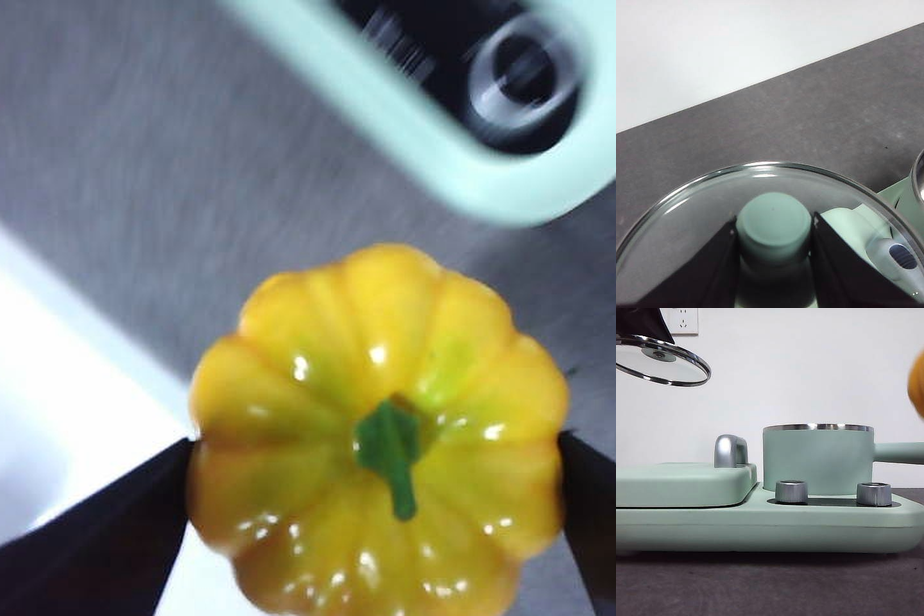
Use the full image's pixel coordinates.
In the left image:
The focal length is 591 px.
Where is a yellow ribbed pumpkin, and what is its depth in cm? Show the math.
Location: (380, 440)
Opposite edges: (201, 432), (555, 442)
Size in pixels = sqrt((555 - 201)^2 + (442 - 432)^2) = 354 px
Physical size ≈ 6.3 cm
Distance from the camera = focal length * physical size / size in pixels = 591 * 6.3 / 354 = 10.5 cm
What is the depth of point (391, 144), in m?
0.228
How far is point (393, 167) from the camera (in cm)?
28.1
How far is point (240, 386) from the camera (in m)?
0.102
